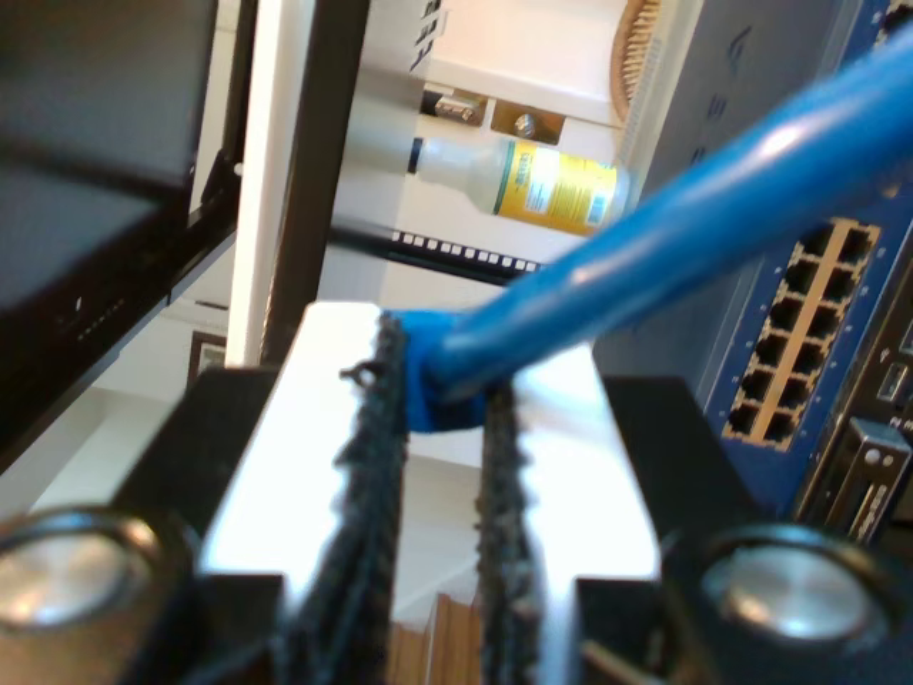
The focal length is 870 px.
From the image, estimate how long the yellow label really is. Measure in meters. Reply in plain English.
Measured along its longest side, the yellow label is about 0.096 meters.
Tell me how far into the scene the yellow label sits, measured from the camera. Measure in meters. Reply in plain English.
Relative to the camera, the yellow label sits at a depth of 0.755 meters.
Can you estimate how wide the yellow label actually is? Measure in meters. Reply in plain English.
The yellow label is approximately 0.064 meters in width.
